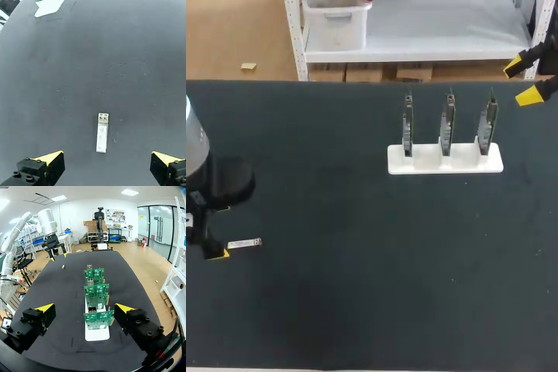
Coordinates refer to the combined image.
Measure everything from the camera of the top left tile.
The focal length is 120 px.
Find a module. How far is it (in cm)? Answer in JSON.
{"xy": [101, 132], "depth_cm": 16.5}
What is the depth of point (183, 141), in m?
0.154
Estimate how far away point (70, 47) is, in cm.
18.9
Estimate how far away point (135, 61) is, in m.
0.173
